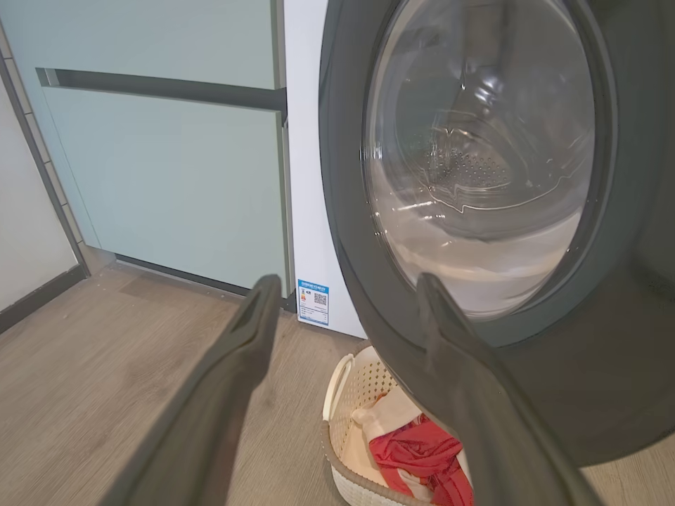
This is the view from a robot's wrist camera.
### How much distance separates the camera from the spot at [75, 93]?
0.651 meters from the camera.

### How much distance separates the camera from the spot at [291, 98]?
0.498 meters from the camera.

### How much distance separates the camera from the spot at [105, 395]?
0.683 meters from the camera.

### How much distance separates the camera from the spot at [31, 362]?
0.740 meters from the camera.

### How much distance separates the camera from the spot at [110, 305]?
0.884 meters from the camera.

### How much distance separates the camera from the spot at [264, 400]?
0.658 meters from the camera.

